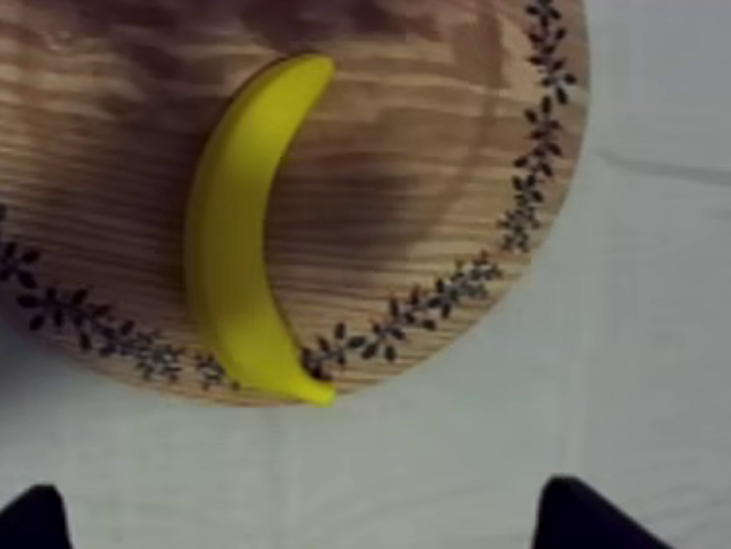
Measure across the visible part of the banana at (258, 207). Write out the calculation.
Physical size ≈ 12.5 cm
Endpoints: (258, 75), (260, 389)
Size in the image = √((260 − 258)² + (389 − 75)²) = 314 px
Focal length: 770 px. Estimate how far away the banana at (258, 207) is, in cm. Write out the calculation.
Distance = focal length × physical size / size in the image = 770 × 12.5 / 314 = 30.7 cm
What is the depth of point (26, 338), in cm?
30.8
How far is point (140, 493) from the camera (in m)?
0.342
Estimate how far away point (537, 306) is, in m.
0.371
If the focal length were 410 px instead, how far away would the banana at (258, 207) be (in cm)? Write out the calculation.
Distance = focal length × physical size / size in the image = 410 × 12.5 / 314 = 16.3 cm
